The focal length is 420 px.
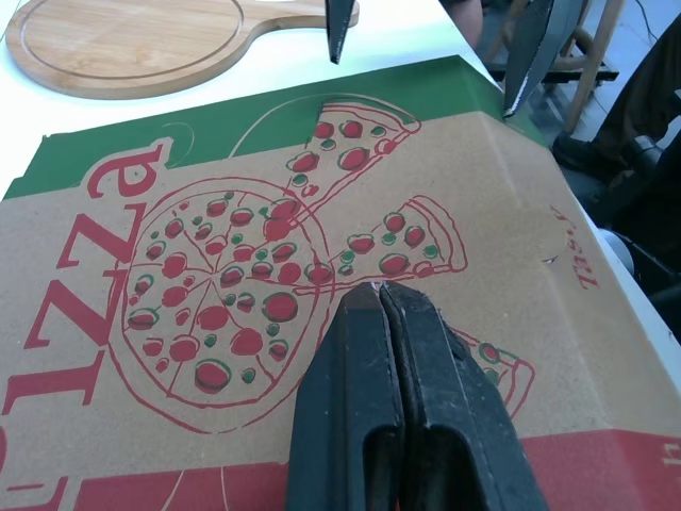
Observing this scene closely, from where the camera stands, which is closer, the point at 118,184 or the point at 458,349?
the point at 458,349

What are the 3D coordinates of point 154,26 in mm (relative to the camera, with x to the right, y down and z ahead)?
(-140, -173, 311)

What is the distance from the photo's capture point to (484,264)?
12.4 centimetres

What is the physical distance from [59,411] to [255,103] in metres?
0.14

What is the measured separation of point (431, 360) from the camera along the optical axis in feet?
0.22

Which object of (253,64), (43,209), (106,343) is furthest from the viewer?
(253,64)

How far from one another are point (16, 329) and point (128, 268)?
0.04 meters

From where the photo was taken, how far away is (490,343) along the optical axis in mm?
109

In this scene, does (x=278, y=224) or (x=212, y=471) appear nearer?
(x=212, y=471)

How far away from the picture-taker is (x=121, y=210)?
171 millimetres

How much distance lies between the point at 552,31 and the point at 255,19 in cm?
21.8

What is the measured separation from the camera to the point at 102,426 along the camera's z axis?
0.12 meters

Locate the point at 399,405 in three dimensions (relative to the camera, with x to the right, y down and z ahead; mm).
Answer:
(8, 21, 60)

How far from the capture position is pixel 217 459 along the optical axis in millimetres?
106

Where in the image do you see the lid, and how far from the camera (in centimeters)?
(265, 212), 15.5 centimeters

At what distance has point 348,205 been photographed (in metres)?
0.15

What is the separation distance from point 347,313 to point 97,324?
0.11m

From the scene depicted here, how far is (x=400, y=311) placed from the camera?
0.08 metres
